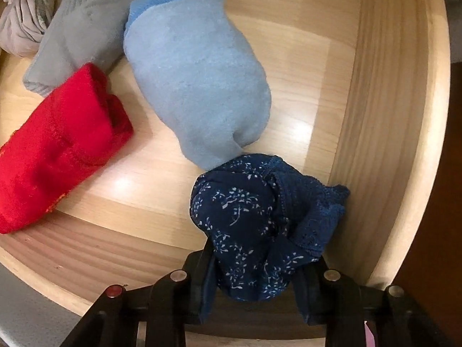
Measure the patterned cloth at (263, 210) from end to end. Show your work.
Real size: about 6.7 cm
Edges: (227, 293), (285, 162)
Size in pixels = sqrt((285 - 227)^2 + (293 - 162)^2) = 143 px
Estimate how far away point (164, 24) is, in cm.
6.5
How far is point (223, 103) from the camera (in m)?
0.085
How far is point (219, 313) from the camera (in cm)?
9.2
